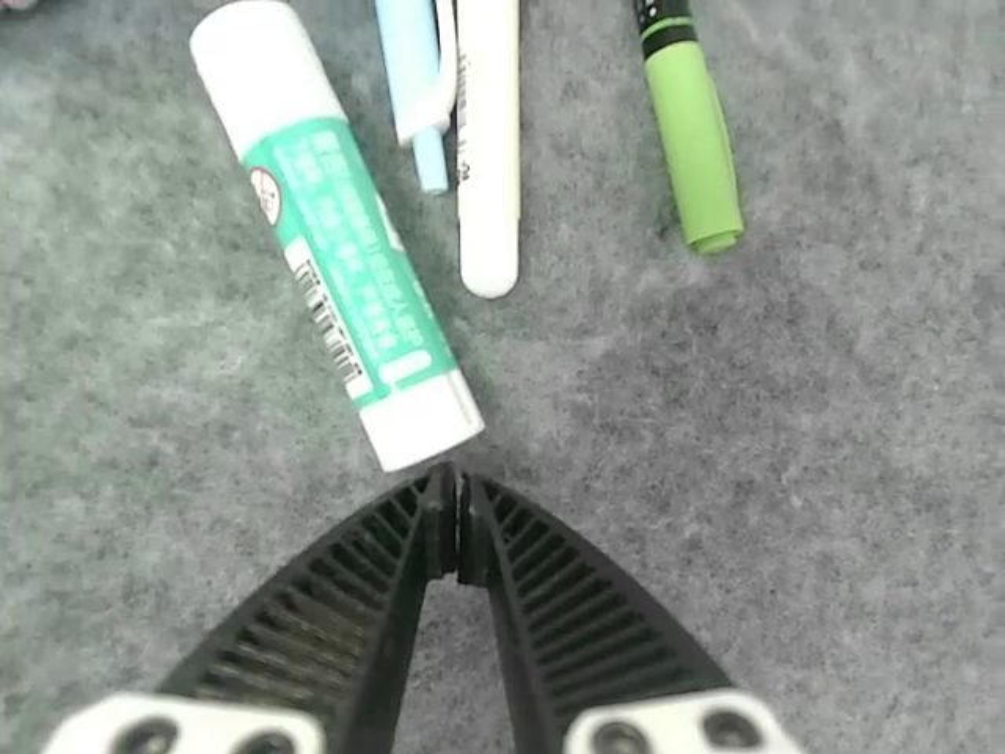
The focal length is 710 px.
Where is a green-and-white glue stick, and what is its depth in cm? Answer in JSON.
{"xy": [341, 245], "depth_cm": 12.2}
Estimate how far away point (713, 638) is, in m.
0.147
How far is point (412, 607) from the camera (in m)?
0.111
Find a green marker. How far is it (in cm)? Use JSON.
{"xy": [693, 135], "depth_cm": 14.1}
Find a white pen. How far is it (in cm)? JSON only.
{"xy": [489, 142], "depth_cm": 13.6}
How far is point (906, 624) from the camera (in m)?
0.156
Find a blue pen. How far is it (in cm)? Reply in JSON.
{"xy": [412, 77], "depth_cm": 13.4}
